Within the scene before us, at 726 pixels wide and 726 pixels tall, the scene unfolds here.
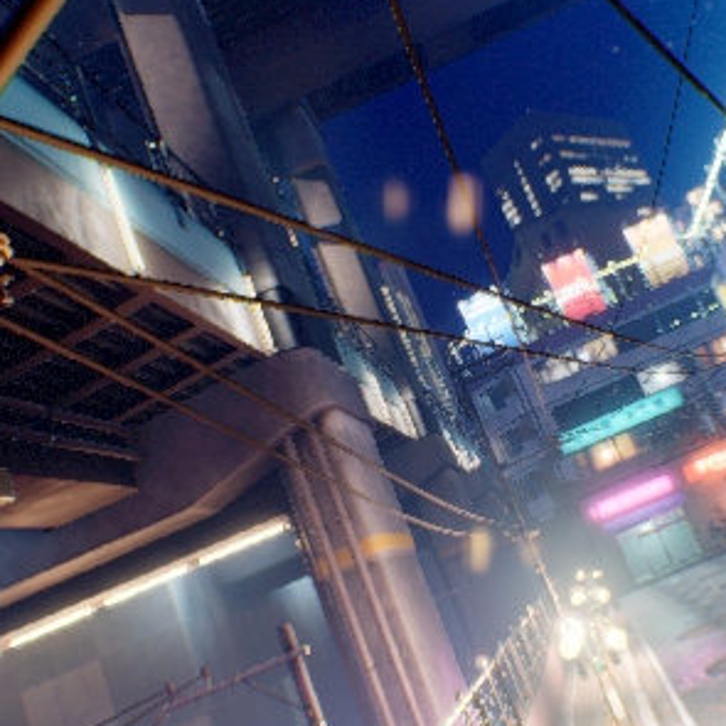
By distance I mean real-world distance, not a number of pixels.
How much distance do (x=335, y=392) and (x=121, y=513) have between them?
4.95 meters

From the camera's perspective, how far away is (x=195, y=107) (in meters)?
19.1

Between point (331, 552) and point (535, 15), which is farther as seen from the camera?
point (535, 15)

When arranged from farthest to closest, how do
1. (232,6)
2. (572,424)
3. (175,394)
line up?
(572,424), (232,6), (175,394)

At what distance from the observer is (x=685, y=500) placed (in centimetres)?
4300

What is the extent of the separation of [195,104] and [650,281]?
37.0 m

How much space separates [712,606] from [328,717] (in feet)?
58.1

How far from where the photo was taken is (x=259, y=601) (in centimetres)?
3287

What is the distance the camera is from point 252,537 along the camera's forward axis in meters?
18.2

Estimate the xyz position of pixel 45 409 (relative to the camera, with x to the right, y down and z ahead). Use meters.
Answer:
(-5.29, 0.85, 14.34)

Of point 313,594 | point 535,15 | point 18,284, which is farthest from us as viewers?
point 313,594

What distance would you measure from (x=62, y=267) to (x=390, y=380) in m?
27.2

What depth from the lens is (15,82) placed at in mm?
11271

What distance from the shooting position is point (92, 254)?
11180 millimetres

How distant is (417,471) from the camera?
29.3 metres

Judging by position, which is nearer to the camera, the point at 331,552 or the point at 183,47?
the point at 331,552

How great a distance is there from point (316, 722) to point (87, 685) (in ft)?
64.1

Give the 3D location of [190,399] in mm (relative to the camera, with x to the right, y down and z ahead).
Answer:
(-3419, 818, 16897)

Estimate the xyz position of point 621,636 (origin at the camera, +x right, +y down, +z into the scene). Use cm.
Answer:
(403, 425, 1157)

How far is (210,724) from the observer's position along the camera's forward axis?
25717mm

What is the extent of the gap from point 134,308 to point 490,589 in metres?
19.7

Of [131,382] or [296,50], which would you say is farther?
[296,50]

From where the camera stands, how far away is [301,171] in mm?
34035
